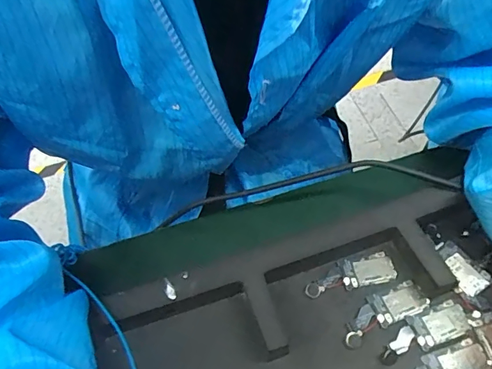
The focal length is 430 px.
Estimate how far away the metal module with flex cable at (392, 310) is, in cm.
29.3
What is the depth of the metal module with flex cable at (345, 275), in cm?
31.1
